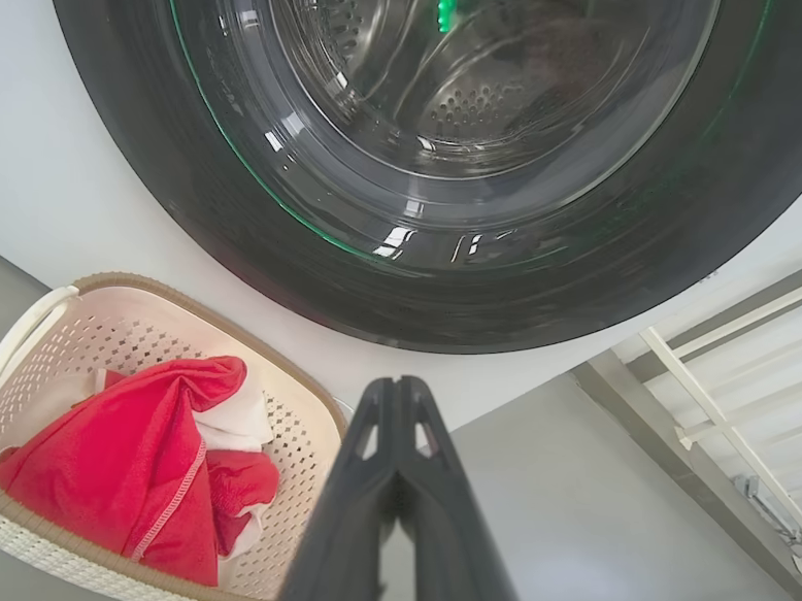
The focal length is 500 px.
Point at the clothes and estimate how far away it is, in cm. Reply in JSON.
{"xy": [118, 465], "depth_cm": 37.4}
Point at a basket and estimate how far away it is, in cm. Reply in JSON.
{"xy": [44, 330], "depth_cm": 37.7}
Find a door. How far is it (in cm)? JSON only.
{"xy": [766, 206], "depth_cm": 31.8}
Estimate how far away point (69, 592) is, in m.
0.414
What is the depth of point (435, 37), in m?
0.355
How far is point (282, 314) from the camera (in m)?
0.485
